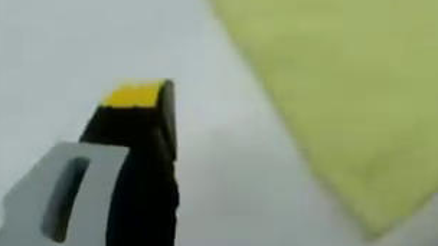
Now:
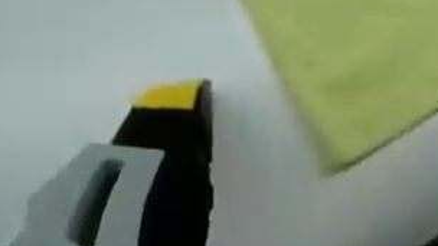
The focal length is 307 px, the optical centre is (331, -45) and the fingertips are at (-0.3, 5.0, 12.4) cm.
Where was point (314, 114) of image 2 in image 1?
[347, 192]
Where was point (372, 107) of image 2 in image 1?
[400, 179]
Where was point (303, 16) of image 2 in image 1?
[325, 106]
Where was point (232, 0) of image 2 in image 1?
[256, 98]
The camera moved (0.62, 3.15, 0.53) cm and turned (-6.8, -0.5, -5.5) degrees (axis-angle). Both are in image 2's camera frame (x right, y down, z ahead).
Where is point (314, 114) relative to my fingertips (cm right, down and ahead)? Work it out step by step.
In image 1: (347, 192)
Lens distortion: too large to triangulate
Depth by eye: about 12.4 cm
Right of the camera: about -0.8 cm
Down from the camera: about 7.1 cm
Offset = (right, down, depth) - fingertips = (-0.8, 7.1, 12.4) - (-0.3, 5.0, 12.4) = (-0.5, 2.1, 0.0) cm
Would closing now pinch that exact spot? no
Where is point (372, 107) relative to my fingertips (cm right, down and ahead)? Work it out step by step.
In image 1: (400, 179)
Lens distortion: too large to triangulate
Depth by eye: about 13.1 cm
Right of the camera: about 1.9 cm
Down from the camera: about 7.1 cm
Offset = (right, down, depth) - fingertips = (1.9, 7.1, 13.1) - (-0.3, 5.0, 12.4) = (2.2, 2.1, 0.7) cm
Would closing now pinch that exact spot? no
